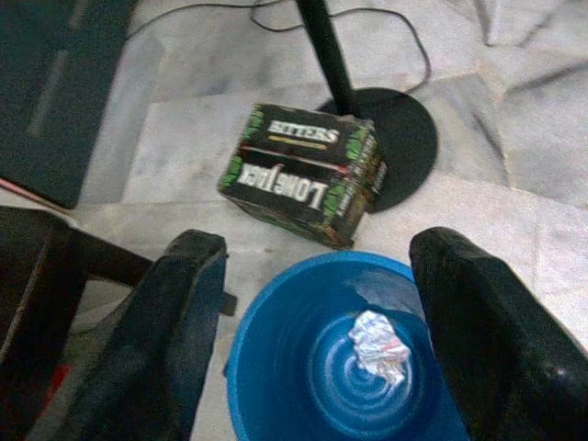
The z-distance from the camera to the spot at 351,387 is 58.8 cm.
In the real scene, the spot at 414,62 and the paper ball near 378,344 are separated by 56.2 cm, point to point.
From the lens, the paper ball near 378,344 is about 57.8 cm away.
The camera sees the spot at 390,377 at a depth of 56.2 cm.
From the viewpoint of this photo, the spot at 327,398 is 58.3 cm away.
